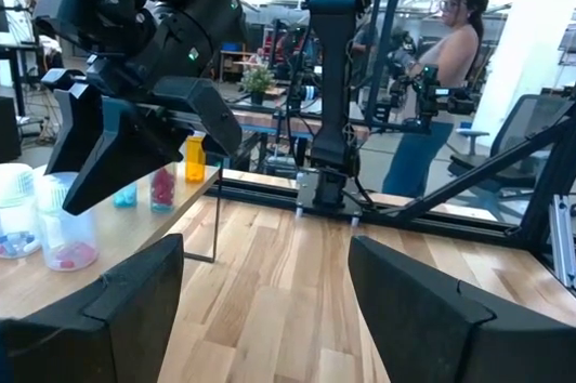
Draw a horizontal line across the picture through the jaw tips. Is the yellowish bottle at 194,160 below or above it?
above

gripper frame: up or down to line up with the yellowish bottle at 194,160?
down

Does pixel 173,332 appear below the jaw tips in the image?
yes

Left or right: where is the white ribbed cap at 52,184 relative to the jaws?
left

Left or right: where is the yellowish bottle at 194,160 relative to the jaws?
left

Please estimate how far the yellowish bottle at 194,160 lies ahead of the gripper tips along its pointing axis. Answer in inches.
about 11.9 in

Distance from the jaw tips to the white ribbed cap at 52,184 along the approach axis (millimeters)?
about 121 mm

